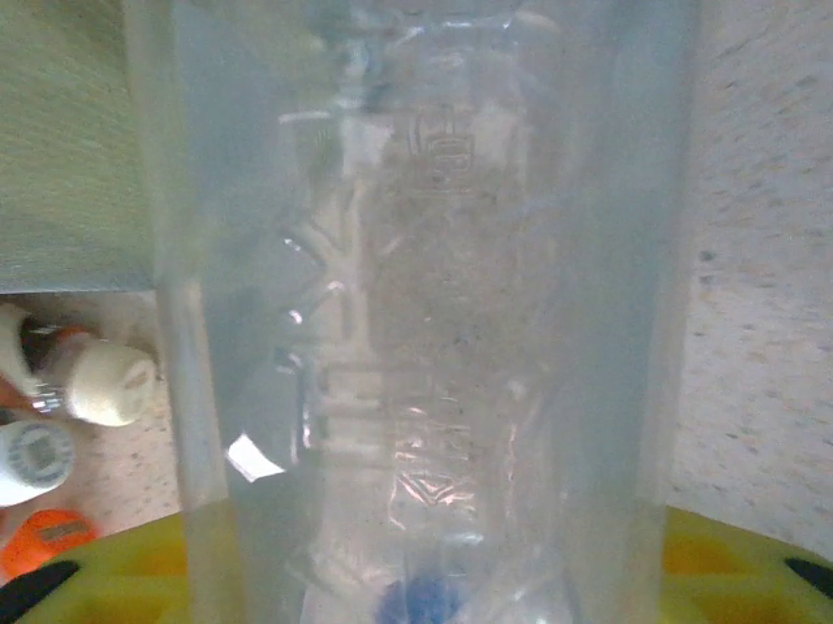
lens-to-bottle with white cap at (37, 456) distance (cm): 19.3
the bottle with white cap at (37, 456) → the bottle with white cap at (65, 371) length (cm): 3.5
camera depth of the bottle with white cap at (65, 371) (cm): 19.3
